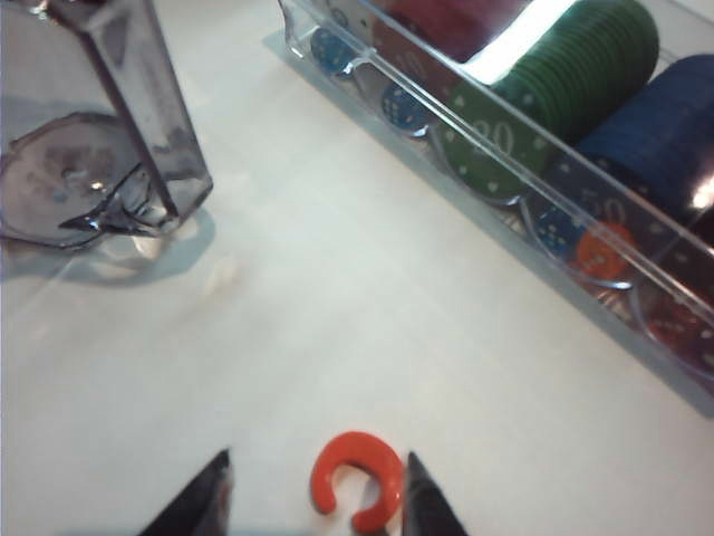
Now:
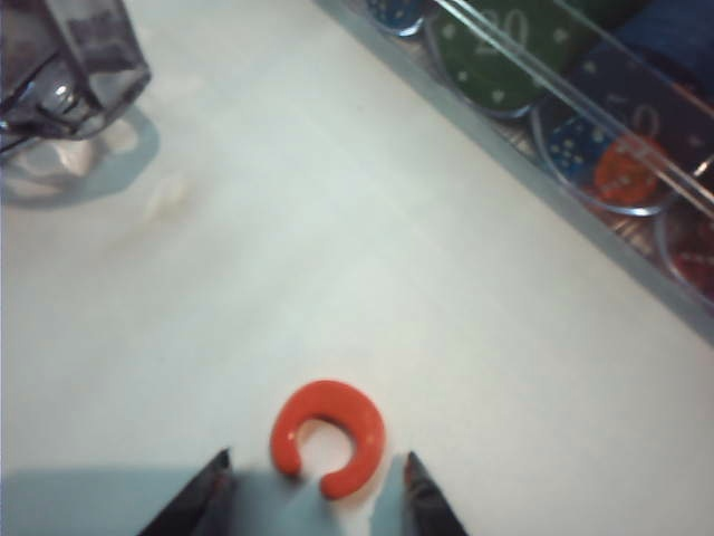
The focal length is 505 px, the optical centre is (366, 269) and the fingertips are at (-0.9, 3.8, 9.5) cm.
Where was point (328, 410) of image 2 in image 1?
[356, 456]
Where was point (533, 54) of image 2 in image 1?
[516, 159]
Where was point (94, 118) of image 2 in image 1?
[171, 222]
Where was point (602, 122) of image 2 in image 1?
[576, 214]
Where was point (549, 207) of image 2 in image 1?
[540, 278]
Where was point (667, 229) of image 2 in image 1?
[641, 300]
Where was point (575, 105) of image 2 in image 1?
[553, 200]
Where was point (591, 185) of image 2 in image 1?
[575, 261]
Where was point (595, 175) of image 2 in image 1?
[577, 254]
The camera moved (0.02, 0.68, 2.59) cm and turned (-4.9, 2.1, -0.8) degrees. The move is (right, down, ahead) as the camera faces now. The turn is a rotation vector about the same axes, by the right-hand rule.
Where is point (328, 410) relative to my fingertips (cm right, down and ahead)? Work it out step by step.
In image 1: (356, 456)
Lens distortion: small
Corrected for the turn = (356, 456) rotated by (4.9, -2.1, 0.8) degrees = (336, 408)
Disparity in x = 336 - 328 = 8 px, too small to triangulate
Depth by eye ~ 11.1 cm
Right of the camera = (x - centre x) * depth / focal length = (328 - 366) * 11.1 / 505 = -0.8 cm
Down from the camera = (y - centre y) * depth / focal length = (410 - 269) * 11.1 / 505 = 3.1 cm
From the fingertips = (right, down, depth) - fingertips = (-0.8, 3.1, 11.1) - (-0.9, 3.8, 9.5) = (0.1, -0.7, 1.6) cm
Would the fingertips close on that exact spot? no
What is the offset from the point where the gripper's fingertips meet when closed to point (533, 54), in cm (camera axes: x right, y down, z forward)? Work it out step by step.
In image 1: (516, 159)
Lens distortion: small
Corrected for the turn = (516, 159) rotated by (4.9, -2.1, 0.8) degrees = (501, 116)
Disparity in y = 116 - 54 = 62 px
Pixels from centre = 116 - 269 = -153 px
Depth = (focal length * move down - pixels from centre * move ahead) / disparity = (505 * 0.68 - (-153) * 2.59) / 62 = (343.4 - (-396.27)) / 62 = 739.67 / 62 = 11.9 cm
Right of the camera = (x - centre x) * depth / focal length = (533 - 366) * 11.9 / 505 = 3.9 cm
Down from the camera = (y - centre y) * depth / focal length = (54 - 269) * 11.9 / 505 = -5.1 cm
From the fingertips = (right, down, depth) - fingertips = (3.9, -5.1, 11.9) - (-0.9, 3.8, 9.5) = (4.8, -8.9, 2.4) cm
Would the fingertips close on that exact spot? no
